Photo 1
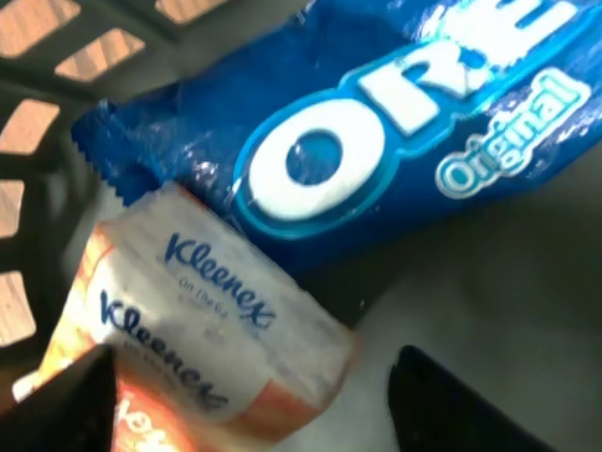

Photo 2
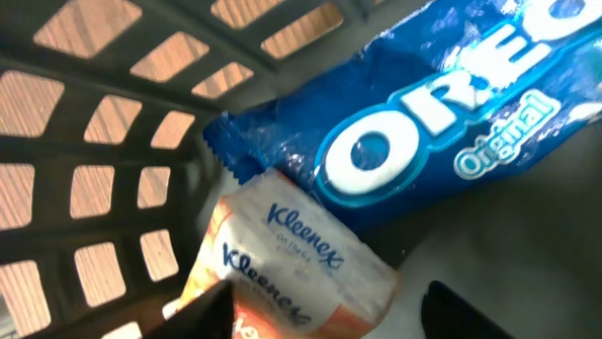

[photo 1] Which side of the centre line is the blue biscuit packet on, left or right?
Right
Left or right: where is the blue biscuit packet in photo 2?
Right
